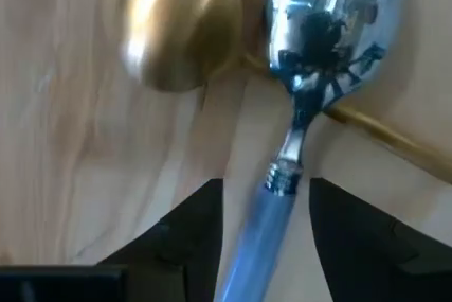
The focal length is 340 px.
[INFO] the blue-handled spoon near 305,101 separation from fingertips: 3.3 centimeters.
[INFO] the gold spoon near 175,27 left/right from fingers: 2.5 centimeters left.
